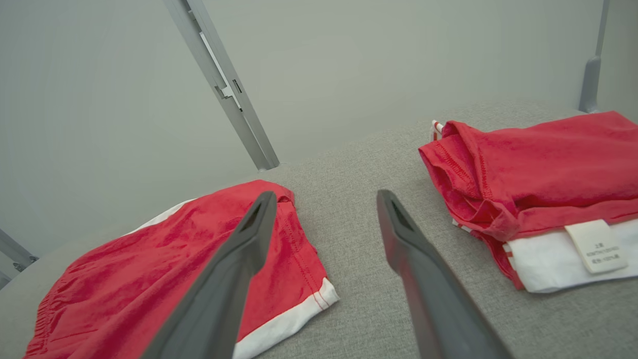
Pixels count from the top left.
Query: Locate any garment and estimate the distance from the camera (cm).
Result: column 183, row 261, 23.1 centimetres
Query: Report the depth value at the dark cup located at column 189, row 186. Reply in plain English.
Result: There isn't a dark cup in this view.
Query: Report the depth value at the point at column 146, row 198. Reply in plain English.
Result: The camera is 81.8 centimetres from the point at column 146, row 198.
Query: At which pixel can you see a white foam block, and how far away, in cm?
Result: The camera can't see the white foam block from here.
